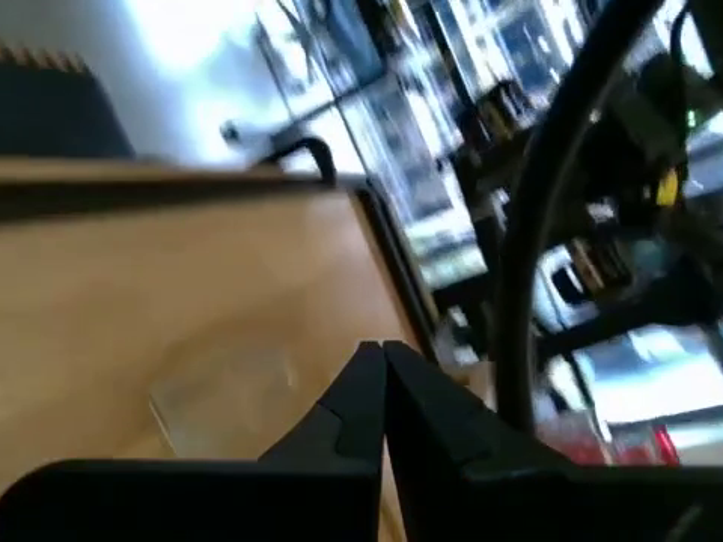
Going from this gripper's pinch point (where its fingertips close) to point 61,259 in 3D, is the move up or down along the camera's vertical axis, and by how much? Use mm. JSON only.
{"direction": "up", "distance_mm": 27}

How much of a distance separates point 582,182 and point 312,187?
34.8 centimetres

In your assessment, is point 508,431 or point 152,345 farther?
point 152,345

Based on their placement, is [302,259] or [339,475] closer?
[339,475]

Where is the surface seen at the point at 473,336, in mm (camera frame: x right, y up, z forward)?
(236, -140, 1050)

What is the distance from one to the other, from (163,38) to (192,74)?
17.3cm

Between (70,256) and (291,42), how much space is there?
3.073m

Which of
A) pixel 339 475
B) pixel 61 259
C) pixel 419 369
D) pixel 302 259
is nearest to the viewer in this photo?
pixel 339 475

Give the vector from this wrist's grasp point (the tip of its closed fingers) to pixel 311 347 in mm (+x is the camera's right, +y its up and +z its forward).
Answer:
(-57, -60, 399)

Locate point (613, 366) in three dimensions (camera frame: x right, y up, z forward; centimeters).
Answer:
(178.7, -68.1, 354.4)

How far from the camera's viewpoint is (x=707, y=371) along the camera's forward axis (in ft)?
11.109

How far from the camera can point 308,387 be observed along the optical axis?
480 mm

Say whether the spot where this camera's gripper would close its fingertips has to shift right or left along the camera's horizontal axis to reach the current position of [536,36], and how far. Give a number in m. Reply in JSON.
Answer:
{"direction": "right", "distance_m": 1.076}

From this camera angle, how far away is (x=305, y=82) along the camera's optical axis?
3.053m

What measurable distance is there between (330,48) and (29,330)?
306.0 centimetres

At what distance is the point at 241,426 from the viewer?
14.87 inches

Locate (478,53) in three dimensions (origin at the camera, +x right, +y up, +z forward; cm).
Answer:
(74.1, 139.1, 316.6)

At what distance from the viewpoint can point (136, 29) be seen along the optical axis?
1.834 metres

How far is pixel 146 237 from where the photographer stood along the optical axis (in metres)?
0.355

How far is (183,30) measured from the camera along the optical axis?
2130 mm

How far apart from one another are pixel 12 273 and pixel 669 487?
1.008 ft

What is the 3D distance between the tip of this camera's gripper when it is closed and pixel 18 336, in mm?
233

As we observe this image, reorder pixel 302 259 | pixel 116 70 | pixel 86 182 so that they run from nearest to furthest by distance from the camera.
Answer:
pixel 86 182 → pixel 302 259 → pixel 116 70

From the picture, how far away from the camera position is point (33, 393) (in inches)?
9.66

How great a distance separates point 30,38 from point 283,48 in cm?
186.3

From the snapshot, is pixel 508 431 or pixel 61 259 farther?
pixel 61 259

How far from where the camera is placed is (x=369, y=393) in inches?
3.04
